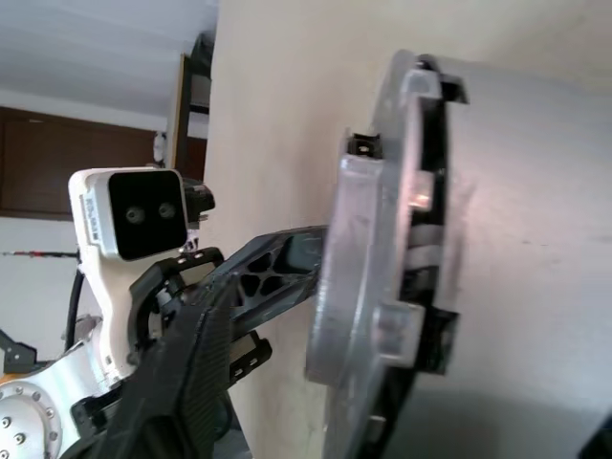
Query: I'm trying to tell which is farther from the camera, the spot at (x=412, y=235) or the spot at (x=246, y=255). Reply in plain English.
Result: That would be the spot at (x=246, y=255).
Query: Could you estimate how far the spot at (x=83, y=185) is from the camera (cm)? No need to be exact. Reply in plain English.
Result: Roughly 15cm from the viewpoint.
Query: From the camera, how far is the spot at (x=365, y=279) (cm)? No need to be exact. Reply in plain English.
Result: 7cm.
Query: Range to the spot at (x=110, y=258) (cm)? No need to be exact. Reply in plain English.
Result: Approximately 16cm.
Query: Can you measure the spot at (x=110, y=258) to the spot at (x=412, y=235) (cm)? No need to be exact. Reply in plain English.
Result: Roughly 14cm.
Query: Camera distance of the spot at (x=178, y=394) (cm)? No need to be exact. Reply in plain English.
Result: The spot at (x=178, y=394) sits about 6cm away.
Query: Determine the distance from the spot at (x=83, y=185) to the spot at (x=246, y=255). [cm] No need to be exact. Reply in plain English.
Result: I get 8cm.
